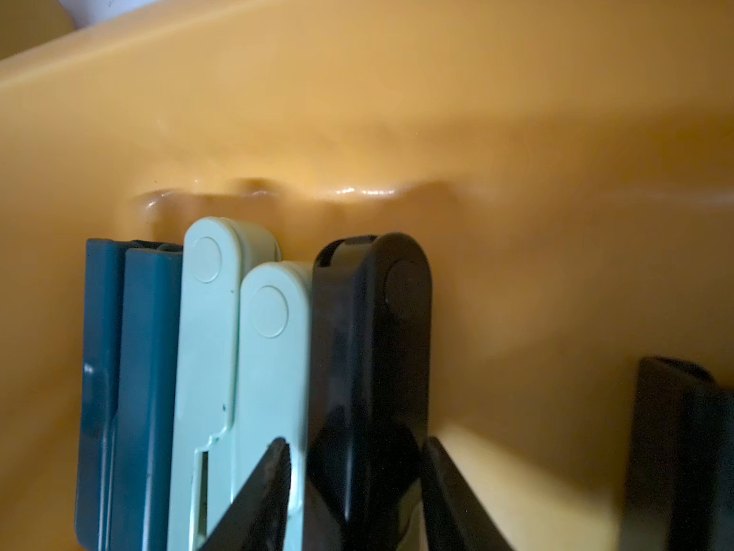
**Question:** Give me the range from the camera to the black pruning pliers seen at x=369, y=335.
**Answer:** 0.083 meters

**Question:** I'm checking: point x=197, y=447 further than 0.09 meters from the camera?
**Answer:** yes

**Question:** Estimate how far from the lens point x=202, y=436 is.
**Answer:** 0.120 meters

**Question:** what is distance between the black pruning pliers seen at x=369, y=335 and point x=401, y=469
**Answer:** 0.037 meters

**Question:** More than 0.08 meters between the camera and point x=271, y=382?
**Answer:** yes

